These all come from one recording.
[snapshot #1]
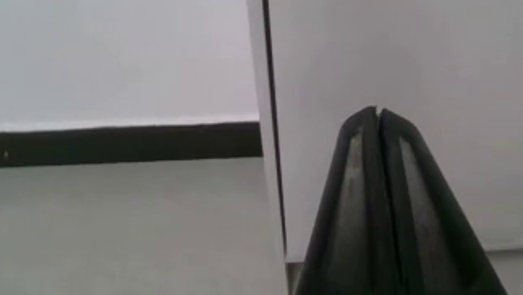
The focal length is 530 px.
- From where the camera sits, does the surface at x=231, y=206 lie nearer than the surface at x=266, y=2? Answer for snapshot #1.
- No
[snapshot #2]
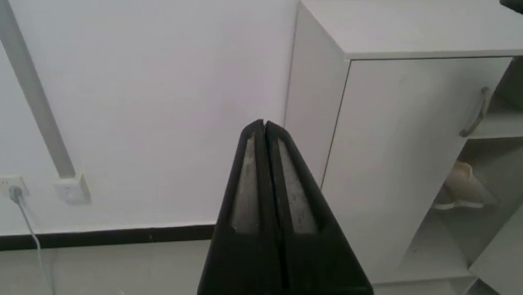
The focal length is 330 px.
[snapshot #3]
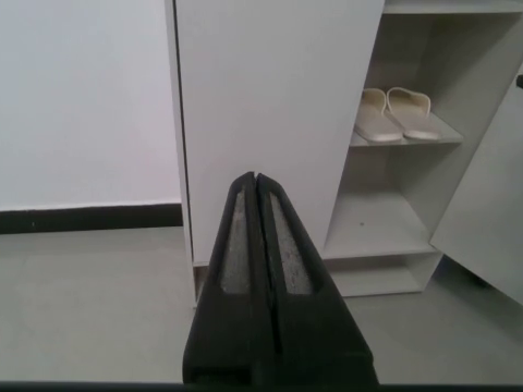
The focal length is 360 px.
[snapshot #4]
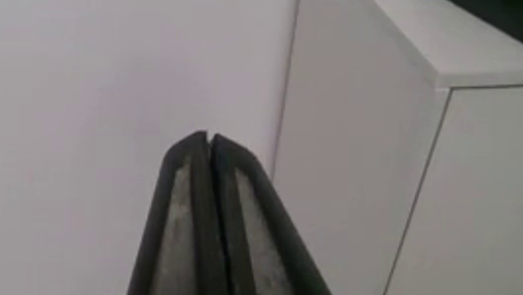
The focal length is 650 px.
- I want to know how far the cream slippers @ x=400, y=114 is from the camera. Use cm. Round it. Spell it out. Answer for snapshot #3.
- Seventy centimetres
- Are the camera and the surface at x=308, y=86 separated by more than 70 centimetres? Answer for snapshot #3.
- No
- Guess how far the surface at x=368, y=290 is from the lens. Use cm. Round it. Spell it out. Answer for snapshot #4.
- Fifty centimetres
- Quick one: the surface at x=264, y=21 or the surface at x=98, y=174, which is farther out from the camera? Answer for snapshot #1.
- The surface at x=98, y=174
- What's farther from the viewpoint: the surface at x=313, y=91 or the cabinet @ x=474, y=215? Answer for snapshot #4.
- The surface at x=313, y=91
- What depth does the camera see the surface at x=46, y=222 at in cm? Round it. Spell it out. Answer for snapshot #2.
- Ninety-four centimetres
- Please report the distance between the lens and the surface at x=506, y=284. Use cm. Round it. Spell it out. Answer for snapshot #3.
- Sixty-six centimetres
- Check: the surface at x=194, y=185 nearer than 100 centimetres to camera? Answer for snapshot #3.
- Yes
